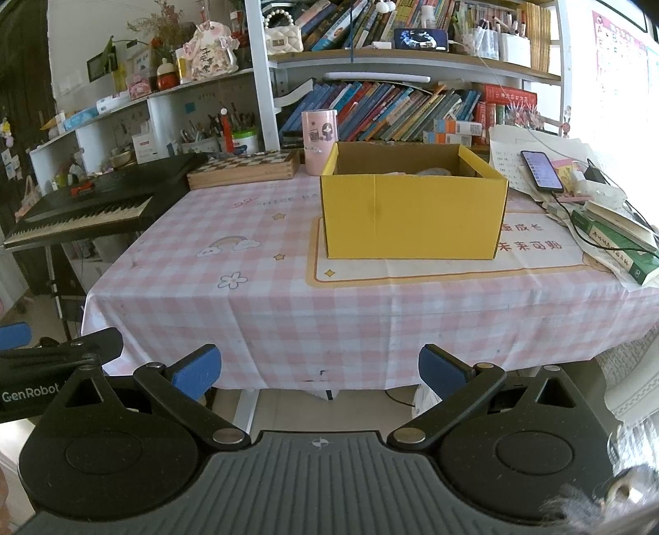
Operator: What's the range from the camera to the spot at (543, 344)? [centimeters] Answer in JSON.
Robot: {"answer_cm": 38.2}
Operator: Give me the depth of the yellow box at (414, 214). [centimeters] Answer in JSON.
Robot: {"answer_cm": 36.0}
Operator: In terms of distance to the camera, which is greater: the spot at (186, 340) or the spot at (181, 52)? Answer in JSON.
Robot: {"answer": "spot at (181, 52)"}
